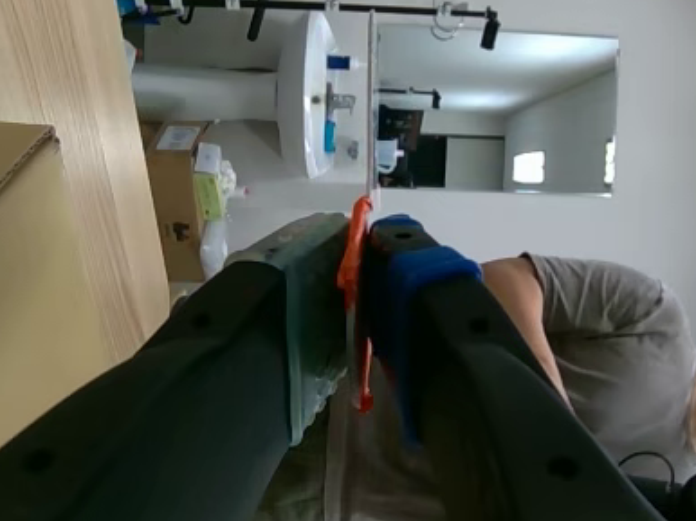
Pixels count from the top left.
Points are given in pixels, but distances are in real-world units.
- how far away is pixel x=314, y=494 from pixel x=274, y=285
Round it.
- About 99 centimeters
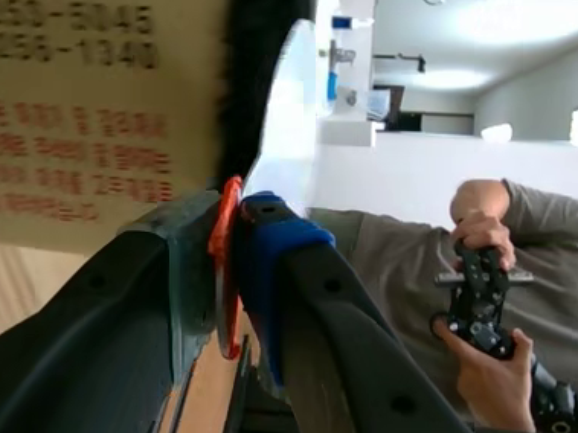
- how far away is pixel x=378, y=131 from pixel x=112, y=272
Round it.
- About 249 centimeters
